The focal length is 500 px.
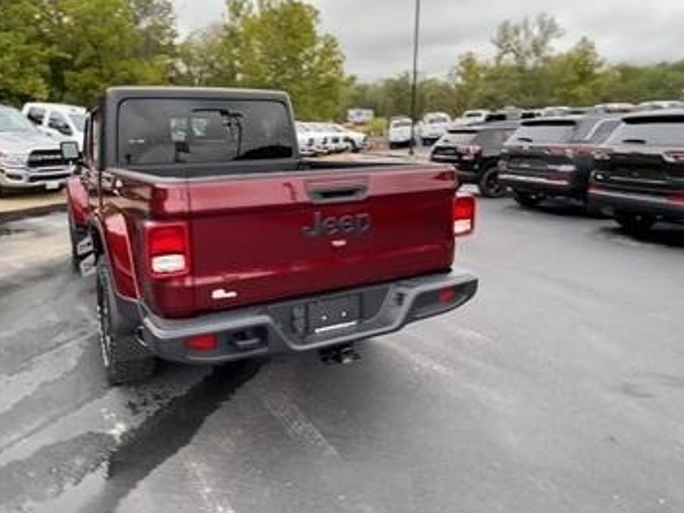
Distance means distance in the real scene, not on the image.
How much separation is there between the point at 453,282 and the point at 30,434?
2.69m

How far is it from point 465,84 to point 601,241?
5955 centimetres

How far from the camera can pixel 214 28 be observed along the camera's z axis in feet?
139

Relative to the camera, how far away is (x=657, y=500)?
270 centimetres

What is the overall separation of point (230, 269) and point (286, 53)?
2953cm

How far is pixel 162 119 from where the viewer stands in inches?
152

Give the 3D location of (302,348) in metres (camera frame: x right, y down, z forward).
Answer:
(-0.23, 0.48, 2.66)

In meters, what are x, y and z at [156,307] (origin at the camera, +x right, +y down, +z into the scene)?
(-0.94, 0.26, 2.42)

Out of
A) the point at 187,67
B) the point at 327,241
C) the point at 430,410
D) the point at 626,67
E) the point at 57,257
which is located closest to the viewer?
the point at 327,241

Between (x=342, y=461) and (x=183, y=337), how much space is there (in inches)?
43.9

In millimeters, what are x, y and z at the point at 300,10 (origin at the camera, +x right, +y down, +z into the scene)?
(-2595, -14384, 28722)

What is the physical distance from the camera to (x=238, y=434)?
115 inches

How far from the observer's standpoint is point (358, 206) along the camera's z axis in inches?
113

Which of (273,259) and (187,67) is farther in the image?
(187,67)

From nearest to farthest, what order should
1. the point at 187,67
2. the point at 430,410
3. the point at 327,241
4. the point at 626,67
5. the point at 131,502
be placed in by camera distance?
the point at 131,502, the point at 327,241, the point at 430,410, the point at 187,67, the point at 626,67

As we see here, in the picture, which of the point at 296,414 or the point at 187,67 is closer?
the point at 296,414

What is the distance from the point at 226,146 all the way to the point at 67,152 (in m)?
2.16

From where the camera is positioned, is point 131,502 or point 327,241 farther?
point 327,241

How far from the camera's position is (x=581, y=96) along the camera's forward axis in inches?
2186

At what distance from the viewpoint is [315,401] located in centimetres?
335

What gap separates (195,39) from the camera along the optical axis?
145ft

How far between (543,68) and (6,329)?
62.0 metres

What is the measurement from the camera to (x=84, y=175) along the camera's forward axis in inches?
186
